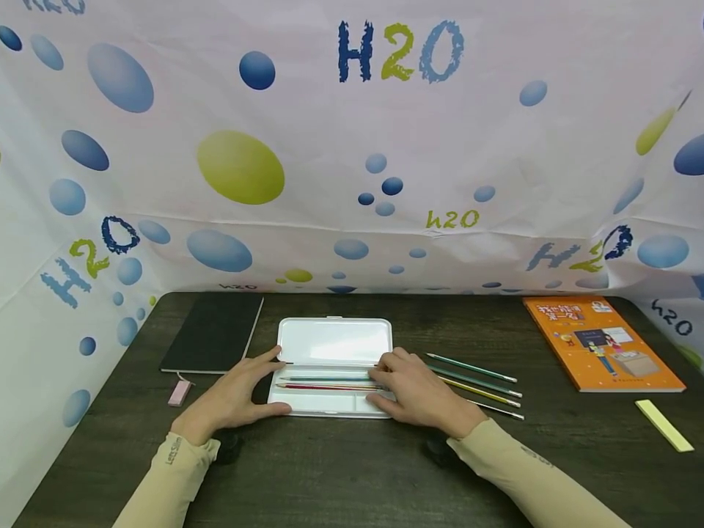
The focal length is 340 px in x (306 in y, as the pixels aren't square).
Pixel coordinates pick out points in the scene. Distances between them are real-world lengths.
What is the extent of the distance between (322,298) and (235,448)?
0.39m

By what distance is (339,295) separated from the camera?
0.78 meters

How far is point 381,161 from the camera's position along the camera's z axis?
17.81 inches

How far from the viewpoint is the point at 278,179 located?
1.555 feet

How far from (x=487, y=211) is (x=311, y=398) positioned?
0.42 m

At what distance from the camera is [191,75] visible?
370 millimetres

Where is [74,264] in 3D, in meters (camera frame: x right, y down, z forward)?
(-0.445, 0.001, 0.521)

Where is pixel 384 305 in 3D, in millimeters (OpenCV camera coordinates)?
(69, 98, 749)

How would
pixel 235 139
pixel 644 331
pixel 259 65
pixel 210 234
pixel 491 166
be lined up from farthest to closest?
pixel 644 331
pixel 210 234
pixel 491 166
pixel 235 139
pixel 259 65

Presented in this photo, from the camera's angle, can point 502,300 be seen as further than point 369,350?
Yes

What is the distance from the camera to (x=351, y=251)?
1.937 feet

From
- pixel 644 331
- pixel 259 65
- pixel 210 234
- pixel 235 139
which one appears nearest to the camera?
pixel 259 65

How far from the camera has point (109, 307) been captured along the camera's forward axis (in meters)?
0.59

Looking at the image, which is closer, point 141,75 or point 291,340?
point 141,75

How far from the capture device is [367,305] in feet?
2.48

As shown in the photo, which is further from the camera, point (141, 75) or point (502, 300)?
point (502, 300)

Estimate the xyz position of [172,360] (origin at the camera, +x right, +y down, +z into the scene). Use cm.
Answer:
(-32.3, 19.3, 59.5)

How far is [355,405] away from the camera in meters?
0.55

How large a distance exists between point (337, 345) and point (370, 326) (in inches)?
2.74

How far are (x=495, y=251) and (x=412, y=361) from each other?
0.24 meters

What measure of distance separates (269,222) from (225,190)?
8.7 centimetres

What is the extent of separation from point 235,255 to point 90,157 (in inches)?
10.73

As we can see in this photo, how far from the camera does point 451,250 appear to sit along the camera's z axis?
1.888ft
